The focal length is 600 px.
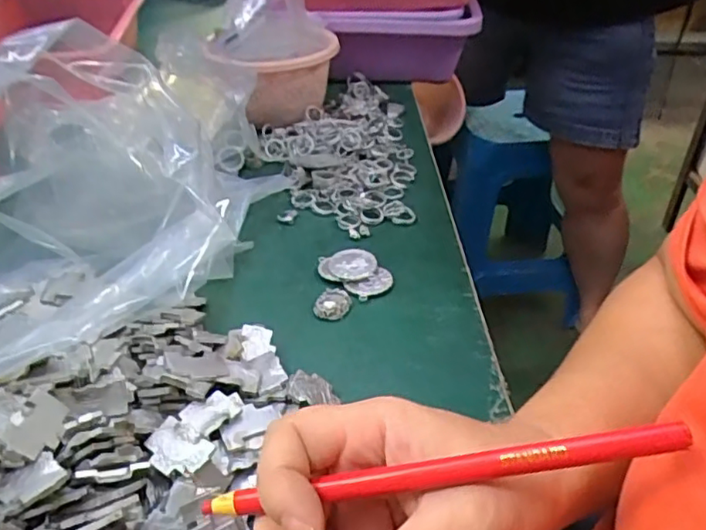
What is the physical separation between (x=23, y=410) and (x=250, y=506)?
0.155m

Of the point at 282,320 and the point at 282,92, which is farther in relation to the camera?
the point at 282,92

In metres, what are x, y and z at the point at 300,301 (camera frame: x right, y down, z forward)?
(-0.040, 0.028, 0.459)

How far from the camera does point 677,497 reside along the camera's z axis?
19.8 centimetres

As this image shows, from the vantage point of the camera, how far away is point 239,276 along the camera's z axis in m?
0.477

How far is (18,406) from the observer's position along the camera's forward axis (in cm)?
30.1

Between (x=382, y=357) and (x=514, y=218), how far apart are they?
1.251 m

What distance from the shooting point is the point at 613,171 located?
1.076 meters

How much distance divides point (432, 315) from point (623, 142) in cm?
73.6

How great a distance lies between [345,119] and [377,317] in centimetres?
28.4

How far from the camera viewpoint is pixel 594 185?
1.097m

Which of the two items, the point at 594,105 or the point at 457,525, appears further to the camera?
the point at 594,105

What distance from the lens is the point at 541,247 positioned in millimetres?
1677

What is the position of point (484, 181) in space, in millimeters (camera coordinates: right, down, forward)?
(252, -159, 1159)

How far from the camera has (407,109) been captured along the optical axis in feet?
2.266

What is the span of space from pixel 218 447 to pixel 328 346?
0.114 meters

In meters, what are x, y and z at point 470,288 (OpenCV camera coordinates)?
(0.089, 0.018, 0.459)

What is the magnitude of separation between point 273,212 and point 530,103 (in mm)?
733

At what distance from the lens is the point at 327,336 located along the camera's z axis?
0.422 metres

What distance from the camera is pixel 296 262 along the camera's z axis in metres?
0.496

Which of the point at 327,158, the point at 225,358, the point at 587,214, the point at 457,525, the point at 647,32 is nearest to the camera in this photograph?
the point at 457,525

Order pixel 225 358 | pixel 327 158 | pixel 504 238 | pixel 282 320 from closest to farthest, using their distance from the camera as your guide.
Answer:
pixel 225 358
pixel 282 320
pixel 327 158
pixel 504 238

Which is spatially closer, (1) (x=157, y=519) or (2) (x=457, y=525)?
(2) (x=457, y=525)
